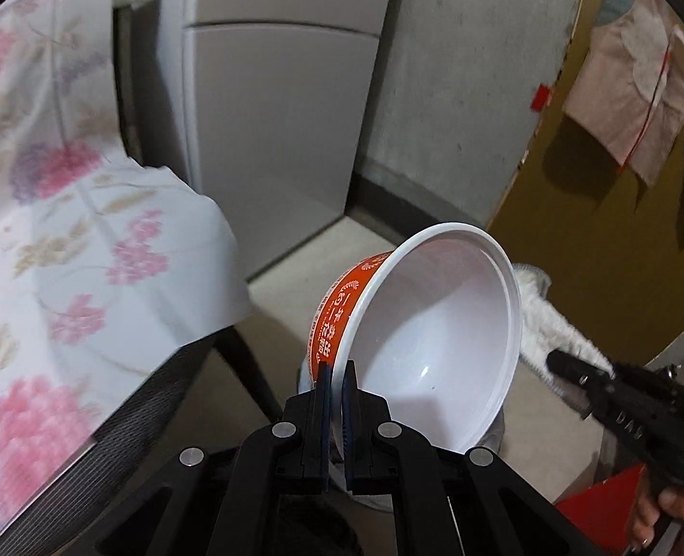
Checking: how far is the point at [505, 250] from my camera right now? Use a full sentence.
From where the picture was taken, the point at [505, 250] is about 765 millimetres away.

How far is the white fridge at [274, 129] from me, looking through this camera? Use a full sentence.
Looking through the camera, the white fridge at [274, 129] is about 514 millimetres away.

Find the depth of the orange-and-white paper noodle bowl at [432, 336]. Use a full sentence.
The camera sees the orange-and-white paper noodle bowl at [432, 336] at a depth of 190 millimetres.

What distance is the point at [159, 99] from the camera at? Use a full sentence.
The point at [159, 99] is at a depth of 393 millimetres.

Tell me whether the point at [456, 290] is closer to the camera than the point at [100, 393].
no

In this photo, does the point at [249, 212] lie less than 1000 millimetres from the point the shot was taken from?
yes

